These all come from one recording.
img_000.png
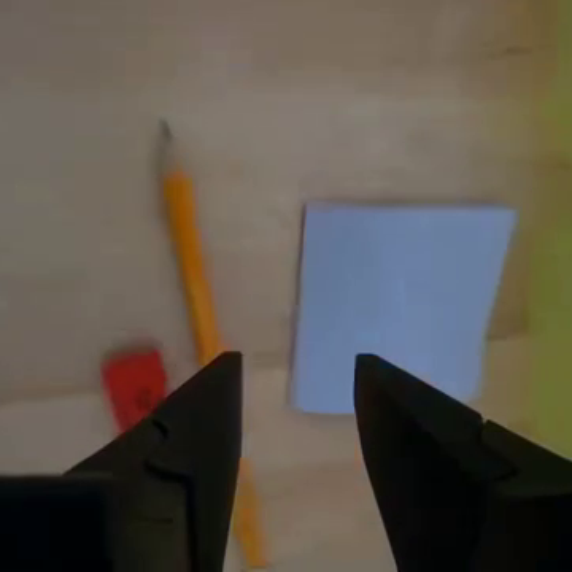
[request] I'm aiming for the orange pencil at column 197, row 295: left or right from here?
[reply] Left.
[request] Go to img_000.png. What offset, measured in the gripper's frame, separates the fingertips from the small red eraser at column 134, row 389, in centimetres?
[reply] 5.0 cm to the left, 3.1 cm down and 4.8 cm forward.
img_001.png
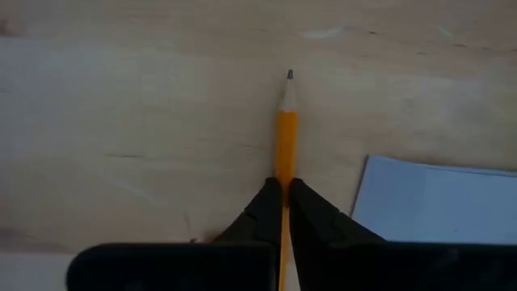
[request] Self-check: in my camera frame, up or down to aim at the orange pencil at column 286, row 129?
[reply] Up.
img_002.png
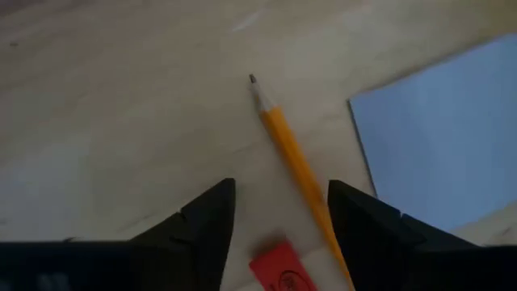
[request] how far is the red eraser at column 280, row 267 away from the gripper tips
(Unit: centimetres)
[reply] Roughly 3.3 cm.
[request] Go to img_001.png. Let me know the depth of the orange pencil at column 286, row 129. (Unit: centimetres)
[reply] Roughly 10.2 cm.
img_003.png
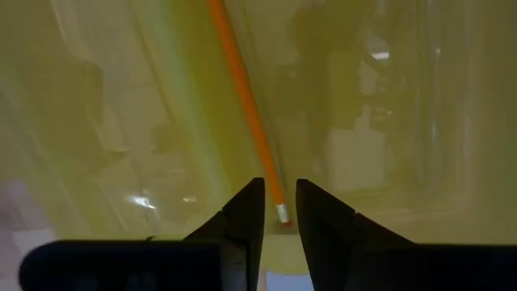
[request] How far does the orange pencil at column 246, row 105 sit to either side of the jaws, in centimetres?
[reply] 1.9 cm to the left.
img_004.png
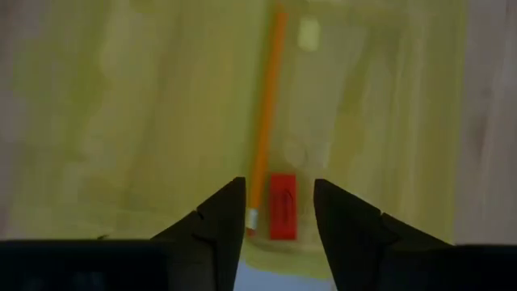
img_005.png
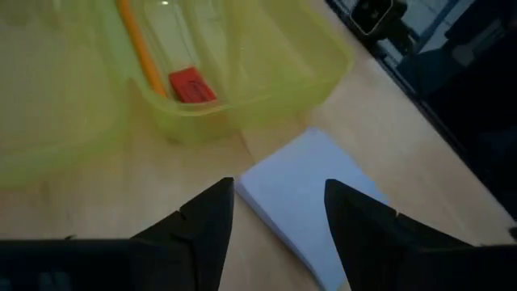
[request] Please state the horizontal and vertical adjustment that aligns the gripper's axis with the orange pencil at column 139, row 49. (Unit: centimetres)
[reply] 10.0 cm to the left and 5.8 cm up.
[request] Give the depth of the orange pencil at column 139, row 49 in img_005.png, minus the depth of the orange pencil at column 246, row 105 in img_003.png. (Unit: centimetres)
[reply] 3.6 cm.
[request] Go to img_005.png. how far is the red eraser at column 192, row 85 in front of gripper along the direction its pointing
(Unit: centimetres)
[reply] Roughly 8.2 cm.
